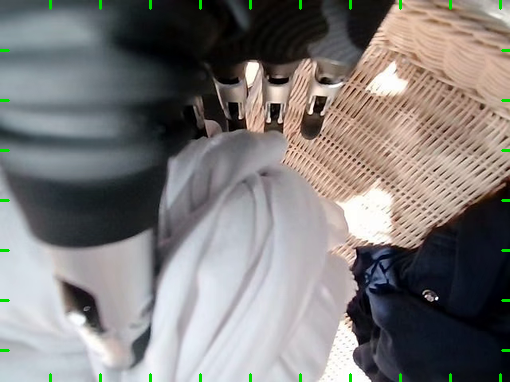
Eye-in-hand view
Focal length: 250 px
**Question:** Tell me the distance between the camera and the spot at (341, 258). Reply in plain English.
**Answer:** Approximately 4.6 inches.

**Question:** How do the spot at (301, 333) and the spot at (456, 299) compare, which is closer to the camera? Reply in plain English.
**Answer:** It's the spot at (301, 333).

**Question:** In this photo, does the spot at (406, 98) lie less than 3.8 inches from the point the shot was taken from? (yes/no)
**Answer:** No.

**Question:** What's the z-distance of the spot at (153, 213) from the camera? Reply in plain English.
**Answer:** I'd estimate 2.8 inches.

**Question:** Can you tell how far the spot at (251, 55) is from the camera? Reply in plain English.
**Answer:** Around 2.9 inches.

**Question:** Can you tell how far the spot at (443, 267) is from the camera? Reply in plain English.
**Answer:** It's 9.1 inches away.

